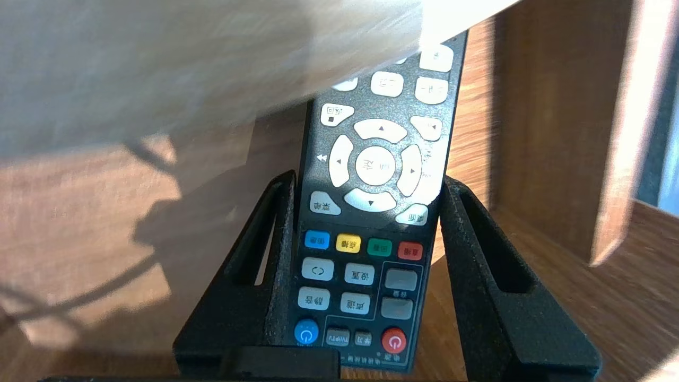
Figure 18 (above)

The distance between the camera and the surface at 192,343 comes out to 6.0 centimetres.
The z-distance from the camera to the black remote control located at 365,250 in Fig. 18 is 10.9 centimetres.
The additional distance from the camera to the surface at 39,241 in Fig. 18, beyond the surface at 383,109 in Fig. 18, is 5.1 centimetres.
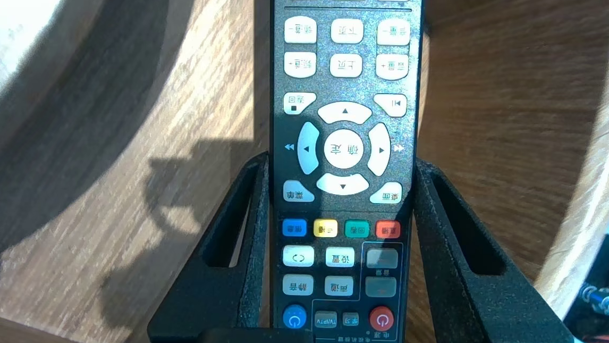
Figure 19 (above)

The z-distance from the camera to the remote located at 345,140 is 10.5 centimetres.
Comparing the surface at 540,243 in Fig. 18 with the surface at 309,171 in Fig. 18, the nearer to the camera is the surface at 309,171 in Fig. 18.
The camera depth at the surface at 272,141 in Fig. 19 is 10.7 centimetres.
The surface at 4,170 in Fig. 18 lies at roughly 14.0 centimetres from the camera.
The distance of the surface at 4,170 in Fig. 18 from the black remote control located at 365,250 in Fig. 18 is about 15.2 centimetres.
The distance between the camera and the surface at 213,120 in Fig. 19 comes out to 17.5 centimetres.
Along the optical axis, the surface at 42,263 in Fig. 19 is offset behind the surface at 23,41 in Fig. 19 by 9.9 centimetres.
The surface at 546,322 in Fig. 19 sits 5.9 centimetres from the camera.
